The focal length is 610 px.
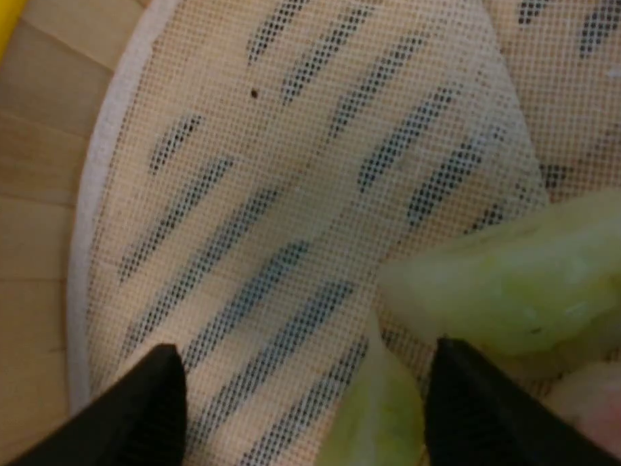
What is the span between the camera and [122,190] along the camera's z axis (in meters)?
0.145

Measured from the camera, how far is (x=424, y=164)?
0.426 feet

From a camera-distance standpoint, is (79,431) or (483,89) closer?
(79,431)

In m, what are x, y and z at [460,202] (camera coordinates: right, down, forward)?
(0.031, -0.006, 0.127)

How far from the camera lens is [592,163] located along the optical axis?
0.398ft

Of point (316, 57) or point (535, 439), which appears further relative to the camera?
point (316, 57)

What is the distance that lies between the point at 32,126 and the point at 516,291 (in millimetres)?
105

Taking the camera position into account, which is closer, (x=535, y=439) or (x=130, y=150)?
(x=535, y=439)

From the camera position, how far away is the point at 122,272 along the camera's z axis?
143 millimetres

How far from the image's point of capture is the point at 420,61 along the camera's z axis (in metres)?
0.131

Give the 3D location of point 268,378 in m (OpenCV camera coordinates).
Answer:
(-0.009, 0.032, 0.133)

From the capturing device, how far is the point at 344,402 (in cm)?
12.6

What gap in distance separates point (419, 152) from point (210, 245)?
5.1cm

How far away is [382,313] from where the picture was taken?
12.9cm

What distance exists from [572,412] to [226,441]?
0.230 ft

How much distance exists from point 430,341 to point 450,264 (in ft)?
0.053

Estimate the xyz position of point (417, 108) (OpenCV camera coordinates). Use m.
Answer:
(0.023, -0.027, 0.131)

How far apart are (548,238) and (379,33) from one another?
5.5 cm

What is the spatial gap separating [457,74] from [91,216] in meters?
0.089

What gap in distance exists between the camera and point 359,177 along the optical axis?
0.434ft

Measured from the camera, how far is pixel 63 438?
8.1 centimetres
